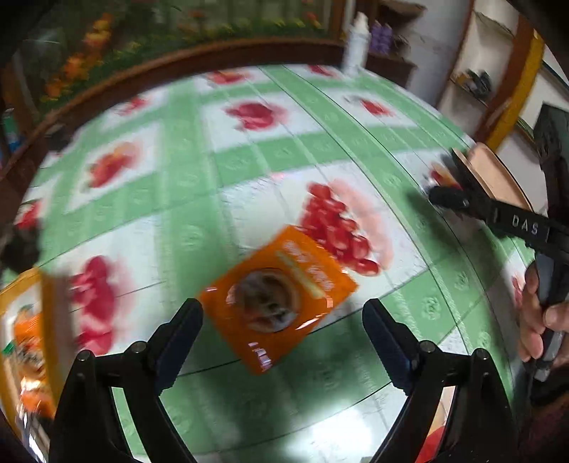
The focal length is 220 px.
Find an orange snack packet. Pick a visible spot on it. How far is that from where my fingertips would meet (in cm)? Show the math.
Where the fingertips would meet: at (282, 296), depth ≈ 13.1 cm
Orange snack packet: at (273, 298), depth ≈ 13.2 cm
Forward = object depth - fingertip depth = 13.2 - 13.1 = 0.1 cm
Right of the fingertips ≈ -0.6 cm
Down from the fingertips ≈ 0.1 cm
Distance = sqrt(forward^2 + right^2 + down^2) = sqrt(0.1^2 + (-0.6)^2 + 0.1^2) = 0.6 cm
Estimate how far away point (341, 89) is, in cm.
33.3
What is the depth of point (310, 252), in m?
0.147
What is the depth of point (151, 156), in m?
0.211
